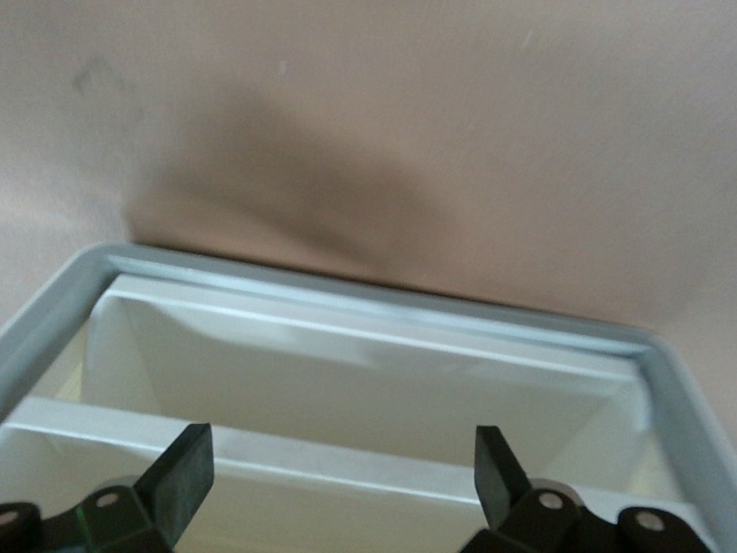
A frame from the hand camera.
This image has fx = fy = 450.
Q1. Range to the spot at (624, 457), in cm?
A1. Approx. 20.9cm

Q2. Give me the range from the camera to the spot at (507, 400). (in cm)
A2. Approx. 23.6cm

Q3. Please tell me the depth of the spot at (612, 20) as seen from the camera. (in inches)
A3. Approx. 5.2in

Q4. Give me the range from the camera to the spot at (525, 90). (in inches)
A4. Approx. 5.9in

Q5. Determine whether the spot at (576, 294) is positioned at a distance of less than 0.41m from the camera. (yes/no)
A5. Yes

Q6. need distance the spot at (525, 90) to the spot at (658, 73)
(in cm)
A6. Approx. 4.0cm

